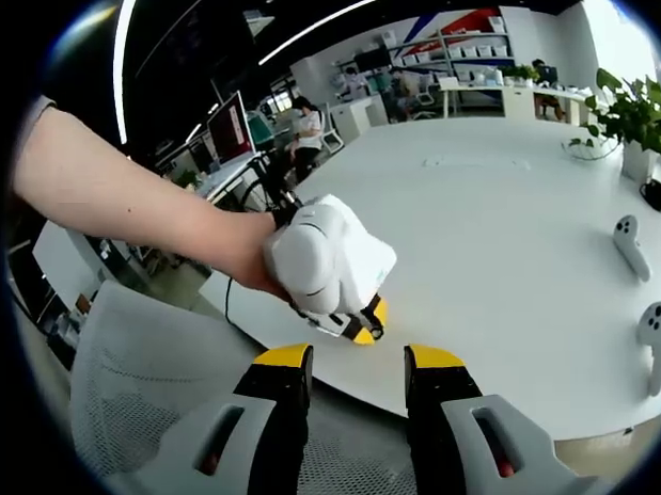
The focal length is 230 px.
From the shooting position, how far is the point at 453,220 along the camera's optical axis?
35.7cm

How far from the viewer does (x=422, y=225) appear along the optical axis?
0.382m

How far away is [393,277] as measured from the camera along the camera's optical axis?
1.060ft

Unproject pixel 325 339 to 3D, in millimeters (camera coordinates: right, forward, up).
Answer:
(-8, 289, -125)

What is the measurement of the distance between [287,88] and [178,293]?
169.37 inches

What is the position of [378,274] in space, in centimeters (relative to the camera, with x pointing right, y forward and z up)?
(3.1, 14.2, -1.7)

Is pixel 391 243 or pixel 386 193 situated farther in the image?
pixel 386 193

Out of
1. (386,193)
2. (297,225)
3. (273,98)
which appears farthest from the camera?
(273,98)

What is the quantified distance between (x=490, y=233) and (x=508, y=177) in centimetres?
20.9

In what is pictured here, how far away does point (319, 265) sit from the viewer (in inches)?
4.28

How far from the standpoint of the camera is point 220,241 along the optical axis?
17.3 centimetres

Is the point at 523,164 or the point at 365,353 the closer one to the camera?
the point at 365,353

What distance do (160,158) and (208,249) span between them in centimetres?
526.3

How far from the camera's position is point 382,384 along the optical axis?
0.212 meters

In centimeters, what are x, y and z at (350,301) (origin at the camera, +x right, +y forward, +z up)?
(1.2, 13.5, -3.3)

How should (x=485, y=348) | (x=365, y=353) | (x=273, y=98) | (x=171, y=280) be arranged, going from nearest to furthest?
(x=485, y=348) → (x=365, y=353) → (x=171, y=280) → (x=273, y=98)

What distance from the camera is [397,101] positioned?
3.407 meters

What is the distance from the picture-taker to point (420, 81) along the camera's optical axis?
3152mm

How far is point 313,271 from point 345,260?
0.96 inches

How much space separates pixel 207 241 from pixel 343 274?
120 mm

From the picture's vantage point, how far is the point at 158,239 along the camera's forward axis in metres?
0.154

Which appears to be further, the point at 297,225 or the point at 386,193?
the point at 386,193

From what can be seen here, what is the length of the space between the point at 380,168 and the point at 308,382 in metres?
0.654
